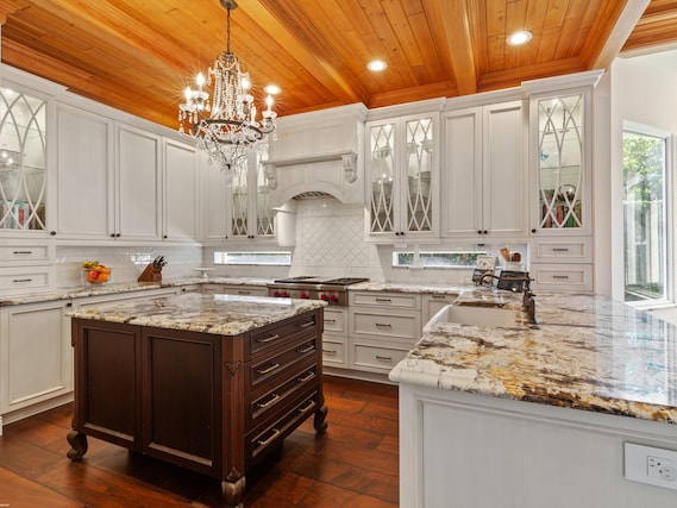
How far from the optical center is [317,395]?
2417mm

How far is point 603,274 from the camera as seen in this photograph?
2860mm

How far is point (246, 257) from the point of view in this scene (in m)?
4.80

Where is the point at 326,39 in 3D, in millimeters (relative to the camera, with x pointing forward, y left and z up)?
(2785, 86, 1631)

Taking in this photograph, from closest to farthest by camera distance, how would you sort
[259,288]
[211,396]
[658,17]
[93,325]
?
1. [211,396]
2. [93,325]
3. [658,17]
4. [259,288]

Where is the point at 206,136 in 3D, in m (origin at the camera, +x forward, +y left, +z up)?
(2.37, 0.84, 0.75)

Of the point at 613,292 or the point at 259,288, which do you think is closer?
the point at 613,292

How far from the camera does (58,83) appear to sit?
3316mm

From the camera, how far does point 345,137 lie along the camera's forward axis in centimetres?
373

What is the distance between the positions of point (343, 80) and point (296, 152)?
928 mm

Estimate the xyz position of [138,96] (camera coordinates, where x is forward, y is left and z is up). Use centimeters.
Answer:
(391, 209, 165)

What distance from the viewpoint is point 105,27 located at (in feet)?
8.60

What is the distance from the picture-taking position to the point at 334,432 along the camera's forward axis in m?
2.50

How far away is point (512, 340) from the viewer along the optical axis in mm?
1324

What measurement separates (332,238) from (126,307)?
7.93 ft

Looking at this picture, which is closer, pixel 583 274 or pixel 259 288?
pixel 583 274

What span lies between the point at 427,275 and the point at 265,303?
2050 mm

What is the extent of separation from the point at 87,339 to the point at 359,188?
101 inches

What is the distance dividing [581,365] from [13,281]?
3664 millimetres

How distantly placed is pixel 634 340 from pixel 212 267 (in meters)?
4.66

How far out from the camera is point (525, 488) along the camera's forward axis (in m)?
0.93

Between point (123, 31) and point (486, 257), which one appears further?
point (486, 257)

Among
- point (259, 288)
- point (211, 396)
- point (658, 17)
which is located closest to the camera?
point (211, 396)
